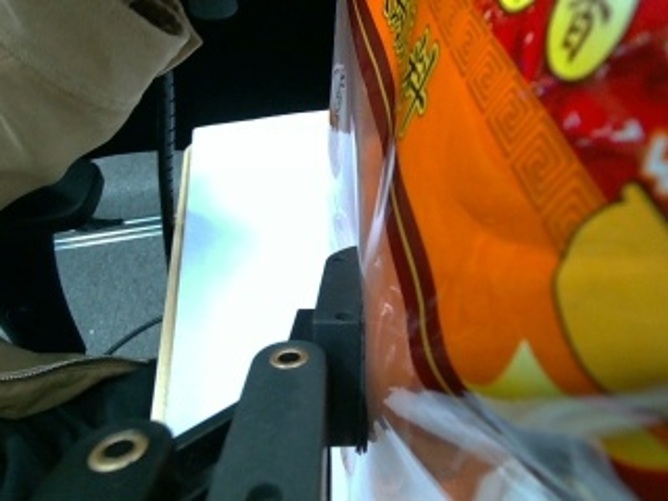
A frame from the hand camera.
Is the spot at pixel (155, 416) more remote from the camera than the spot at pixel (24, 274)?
No.
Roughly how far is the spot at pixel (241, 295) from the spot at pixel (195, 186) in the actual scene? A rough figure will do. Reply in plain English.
Somewhere around 14 cm.
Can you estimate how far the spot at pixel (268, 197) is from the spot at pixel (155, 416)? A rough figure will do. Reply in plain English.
It comes to 19 cm.
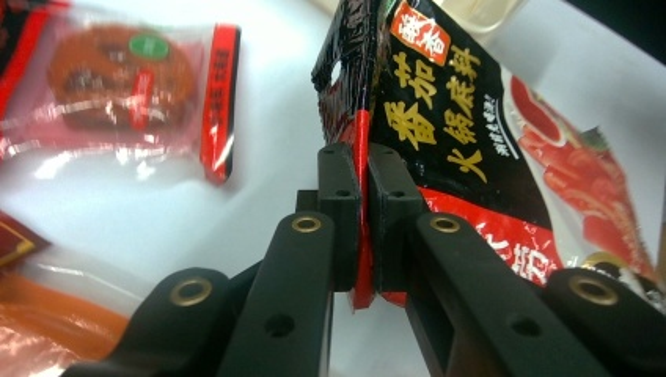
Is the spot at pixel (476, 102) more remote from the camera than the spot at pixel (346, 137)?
Yes.
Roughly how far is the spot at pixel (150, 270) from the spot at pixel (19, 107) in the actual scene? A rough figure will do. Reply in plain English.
Somewhere around 9 cm.
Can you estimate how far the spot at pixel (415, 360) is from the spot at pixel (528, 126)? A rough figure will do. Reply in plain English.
It comes to 12 cm.
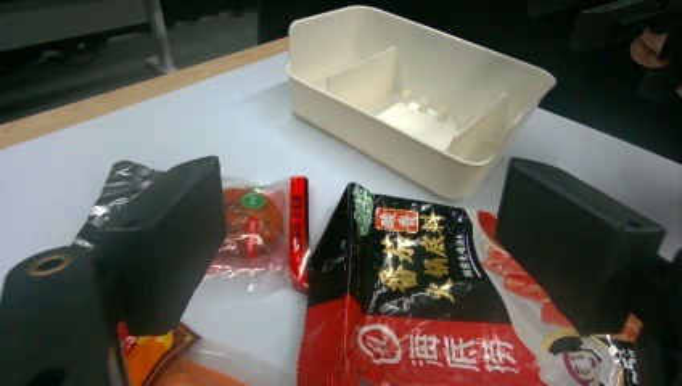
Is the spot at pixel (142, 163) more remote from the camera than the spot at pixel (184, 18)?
No.
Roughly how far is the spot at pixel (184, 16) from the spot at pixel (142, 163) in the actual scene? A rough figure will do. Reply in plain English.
Somewhere around 226 cm.
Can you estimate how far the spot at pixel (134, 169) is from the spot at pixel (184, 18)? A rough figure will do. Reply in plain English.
It comes to 229 cm.
